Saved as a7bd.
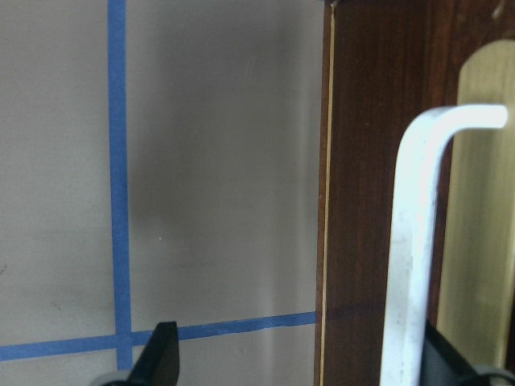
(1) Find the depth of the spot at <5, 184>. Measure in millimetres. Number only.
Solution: 217
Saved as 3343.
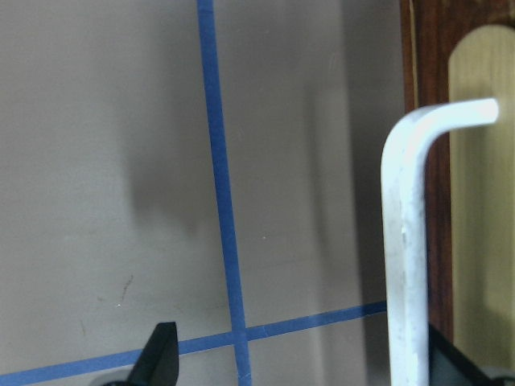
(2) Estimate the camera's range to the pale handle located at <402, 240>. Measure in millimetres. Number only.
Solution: 133
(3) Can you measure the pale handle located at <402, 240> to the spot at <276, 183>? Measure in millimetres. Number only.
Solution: 132
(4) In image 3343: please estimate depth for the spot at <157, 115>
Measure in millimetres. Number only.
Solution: 233
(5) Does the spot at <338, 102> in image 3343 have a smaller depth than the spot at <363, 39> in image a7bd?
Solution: no
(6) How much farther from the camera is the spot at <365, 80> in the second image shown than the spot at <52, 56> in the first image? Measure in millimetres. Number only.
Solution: 46
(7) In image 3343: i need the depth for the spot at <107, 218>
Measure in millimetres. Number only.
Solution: 235
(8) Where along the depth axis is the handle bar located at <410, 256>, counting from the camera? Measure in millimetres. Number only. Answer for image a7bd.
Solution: 127
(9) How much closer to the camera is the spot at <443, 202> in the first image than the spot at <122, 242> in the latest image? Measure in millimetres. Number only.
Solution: 84
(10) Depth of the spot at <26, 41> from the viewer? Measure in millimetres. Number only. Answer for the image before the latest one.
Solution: 210
